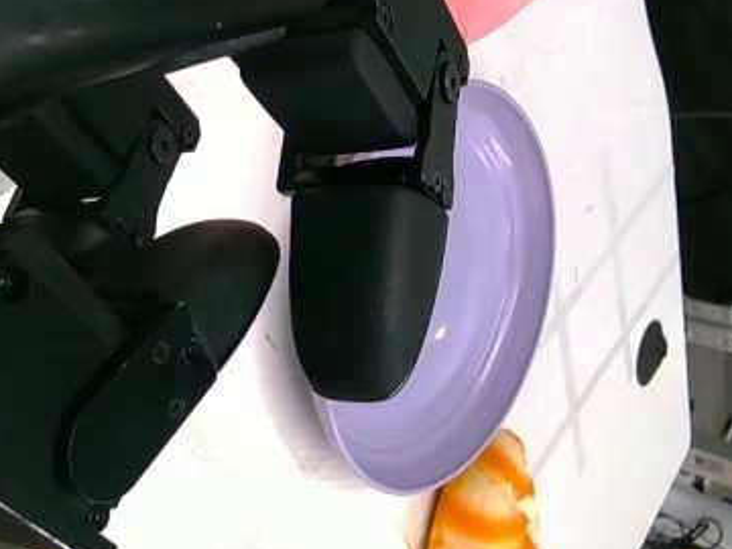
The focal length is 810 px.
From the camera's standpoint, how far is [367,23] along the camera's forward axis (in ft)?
0.400

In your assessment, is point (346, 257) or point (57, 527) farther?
point (346, 257)

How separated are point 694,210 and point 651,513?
0.372 m

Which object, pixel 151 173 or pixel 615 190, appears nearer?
pixel 151 173

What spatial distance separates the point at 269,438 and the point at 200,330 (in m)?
0.246

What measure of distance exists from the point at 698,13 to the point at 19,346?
87.5 cm

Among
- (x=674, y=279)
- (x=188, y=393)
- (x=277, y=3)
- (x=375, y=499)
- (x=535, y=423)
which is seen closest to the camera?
(x=277, y=3)

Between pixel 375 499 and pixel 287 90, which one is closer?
pixel 287 90

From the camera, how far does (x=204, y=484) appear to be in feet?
1.061

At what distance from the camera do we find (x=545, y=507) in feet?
1.961

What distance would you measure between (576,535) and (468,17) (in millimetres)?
498

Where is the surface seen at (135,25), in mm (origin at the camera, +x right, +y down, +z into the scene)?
(-20, -22, 69)

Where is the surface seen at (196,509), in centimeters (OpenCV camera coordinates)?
(-6.7, 9.2, 32.2)

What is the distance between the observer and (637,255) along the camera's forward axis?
65.3 cm

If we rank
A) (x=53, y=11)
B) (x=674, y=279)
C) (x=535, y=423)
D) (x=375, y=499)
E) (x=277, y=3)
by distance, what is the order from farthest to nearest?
1. (x=674, y=279)
2. (x=535, y=423)
3. (x=375, y=499)
4. (x=277, y=3)
5. (x=53, y=11)

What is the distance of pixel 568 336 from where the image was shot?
0.577 meters

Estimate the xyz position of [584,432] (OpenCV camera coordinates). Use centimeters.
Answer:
(16.8, 12.0, 63.2)

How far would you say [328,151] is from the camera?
5.57 inches

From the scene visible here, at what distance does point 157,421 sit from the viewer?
0.102 meters

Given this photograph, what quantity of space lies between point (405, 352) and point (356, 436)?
0.250 meters

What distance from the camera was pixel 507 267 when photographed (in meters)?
0.472

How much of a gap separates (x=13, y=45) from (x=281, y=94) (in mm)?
72

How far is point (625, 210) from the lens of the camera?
0.618m
